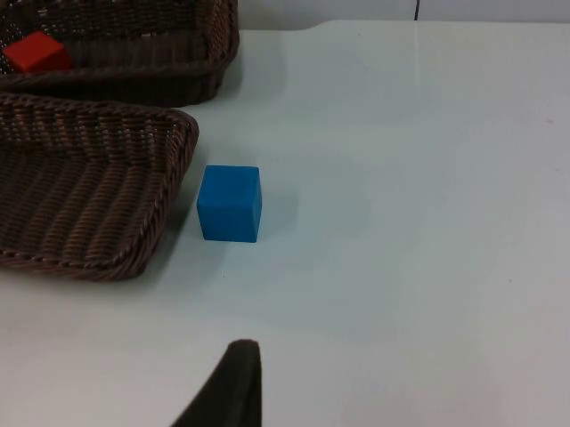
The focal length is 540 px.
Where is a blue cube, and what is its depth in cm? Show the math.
Location: (230, 190)
Endpoints: (228, 240), (230, 166)
Size in pixels = √((230 - 228)² + (240 - 166)²) = 74 px
Physical size ≈ 6.7 cm
Depth = focal length · physical size / size in pixels = 540 · 6.7 / 74 = 48.9 cm
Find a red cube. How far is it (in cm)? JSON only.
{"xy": [36, 53], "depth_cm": 58.6}
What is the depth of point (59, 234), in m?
0.494
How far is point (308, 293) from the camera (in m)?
0.458
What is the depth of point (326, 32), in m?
0.712
